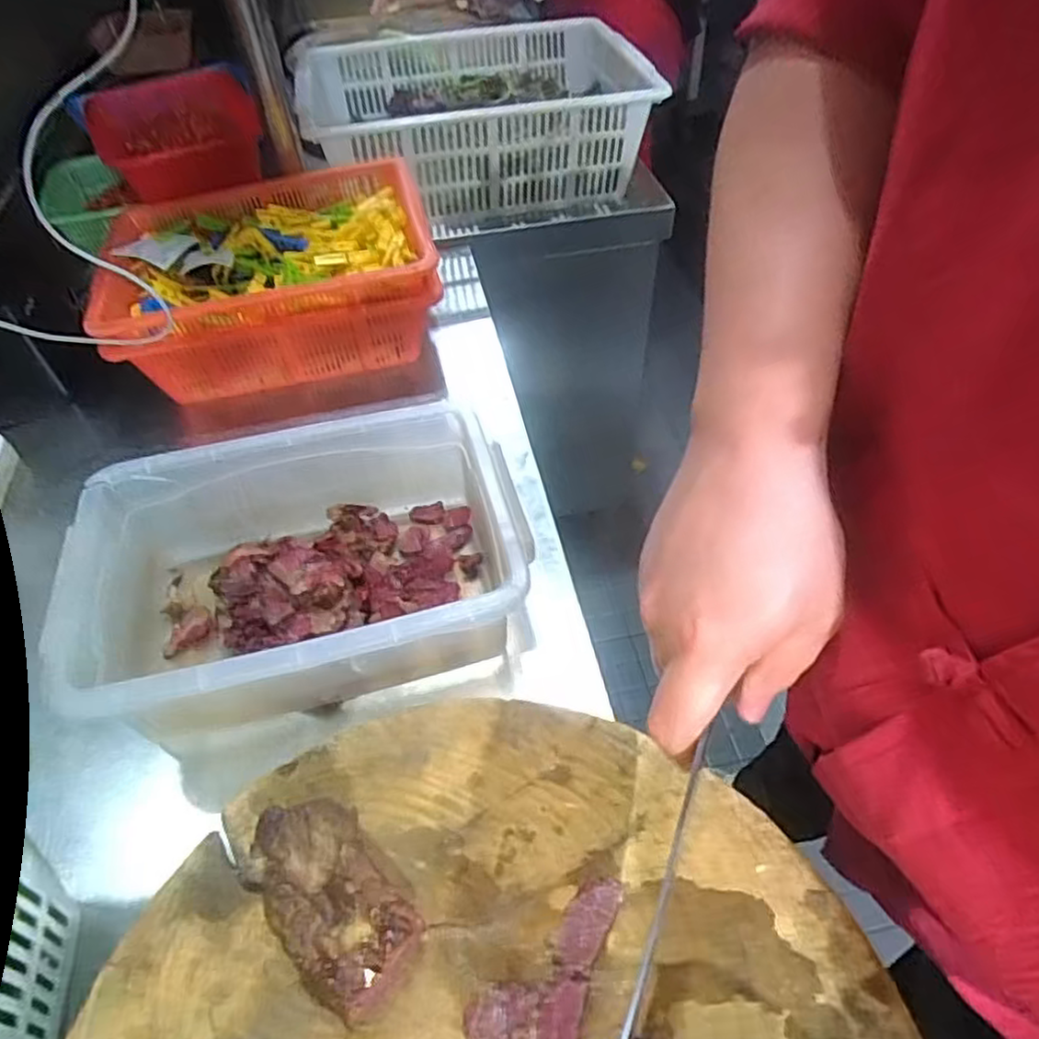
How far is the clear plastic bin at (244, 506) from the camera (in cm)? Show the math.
Edges: (43, 629), (529, 533)
Real size: about 39.4 cm
Size in pixels = sqrt((529 - 43)^2 + (629 - 533)^2) = 495 px
Focal length: about 700 px
Depth = focal length * real size / size in pixels = 700 * 39.4 / 495 = 55.7 cm
